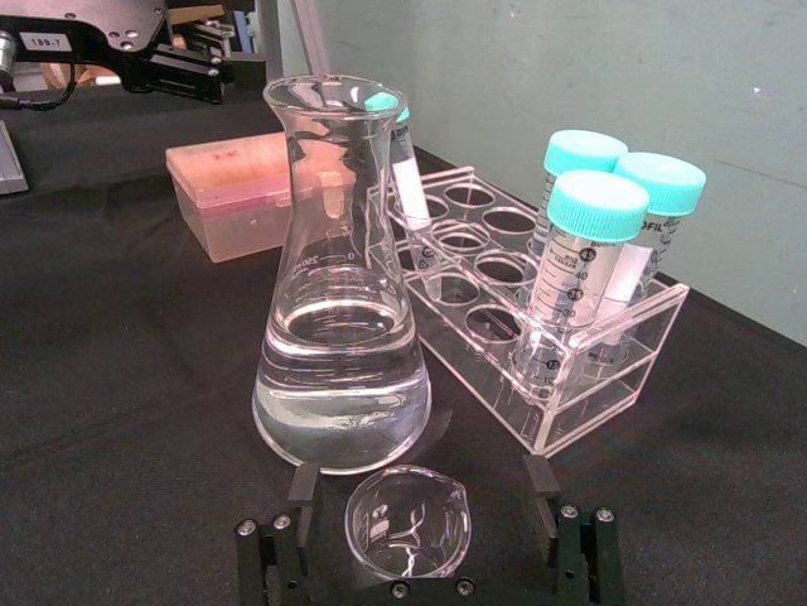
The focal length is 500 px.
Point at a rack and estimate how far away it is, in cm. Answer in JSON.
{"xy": [546, 427], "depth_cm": 21.8}
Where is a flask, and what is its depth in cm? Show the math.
Pixel: (339, 317)
Endpoints: (342, 77), (342, 474)
Size in the image = 474 − 77 = 397 px
Physical size ≈ 15.8 cm
Distance from the camera = focal length × physical size ÷ size in the image = 500 × 15.8 ÷ 397 = 19.9 cm
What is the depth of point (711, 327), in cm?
31.9
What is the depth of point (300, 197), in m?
0.167
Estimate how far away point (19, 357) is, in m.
0.264
